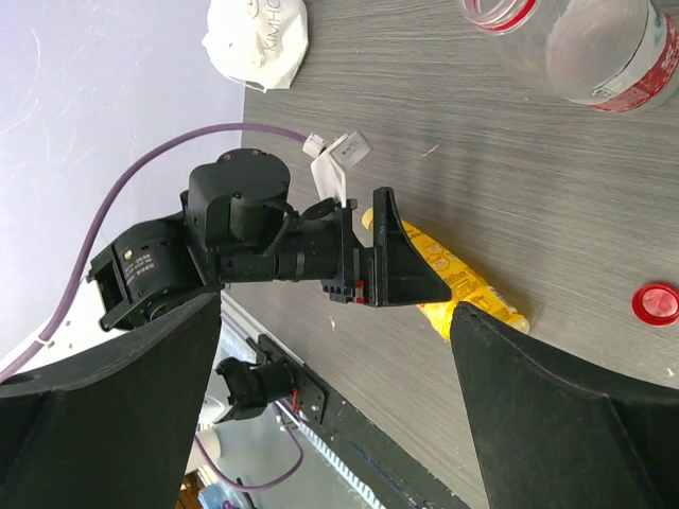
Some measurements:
[request] Viewing this image upside down (turned, not mirrored), which side of the yellow bottle seen at (468,285) is the red label seen at (659,76) on, left or right?
A. left B. right
[reply] A
[request] Suppose two grippers wait at opposite side edges of the image. Which one, left or right, has the longer reach to the red label seen at (659,76)?
A. right B. left
[reply] B
[request] Should someone push the yellow bottle seen at (468,285) leftward, as the camera sees it, to bring it within the gripper's reach?
A. yes B. no
[reply] A
[request] Does reaching the yellow bottle seen at (468,285) with the camera take a longer move than reaching the red label seen at (659,76)?
A. yes B. no
[reply] A
